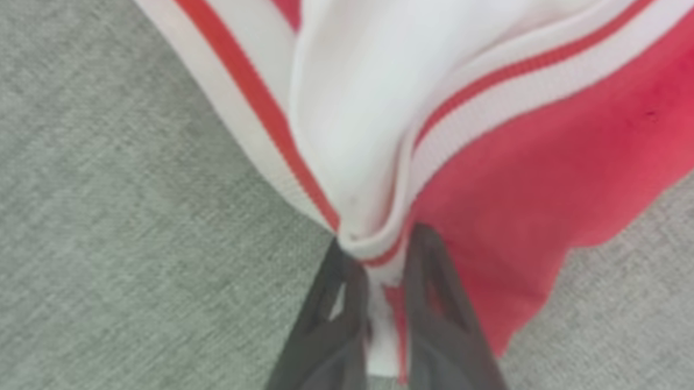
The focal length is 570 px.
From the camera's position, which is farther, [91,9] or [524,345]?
[524,345]

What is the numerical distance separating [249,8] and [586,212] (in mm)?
80

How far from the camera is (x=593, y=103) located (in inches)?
4.37

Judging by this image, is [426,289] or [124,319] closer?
[426,289]

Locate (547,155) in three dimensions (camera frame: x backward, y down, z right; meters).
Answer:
(-0.114, -0.008, 0.042)

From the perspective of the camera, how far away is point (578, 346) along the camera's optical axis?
13.2 cm

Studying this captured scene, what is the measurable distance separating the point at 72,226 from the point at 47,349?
2.9 centimetres

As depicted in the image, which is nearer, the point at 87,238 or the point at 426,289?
the point at 426,289

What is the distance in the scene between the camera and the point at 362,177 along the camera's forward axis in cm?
10.6

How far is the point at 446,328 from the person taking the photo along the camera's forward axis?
8.0 centimetres

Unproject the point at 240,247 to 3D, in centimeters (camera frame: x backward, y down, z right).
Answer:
(-12.1, 1.1, -2.2)

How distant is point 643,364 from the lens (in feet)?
0.437

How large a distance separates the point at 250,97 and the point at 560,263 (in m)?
0.075

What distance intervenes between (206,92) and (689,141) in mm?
101

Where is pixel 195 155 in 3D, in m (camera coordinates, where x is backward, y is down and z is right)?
(-0.116, -0.008, -0.030)

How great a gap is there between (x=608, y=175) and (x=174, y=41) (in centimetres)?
9.1

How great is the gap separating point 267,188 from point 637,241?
84 mm

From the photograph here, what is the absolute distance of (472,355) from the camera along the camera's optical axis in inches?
2.93

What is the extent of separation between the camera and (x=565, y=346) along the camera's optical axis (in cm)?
13.2

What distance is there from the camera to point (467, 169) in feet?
0.373

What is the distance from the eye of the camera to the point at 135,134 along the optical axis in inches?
4.56
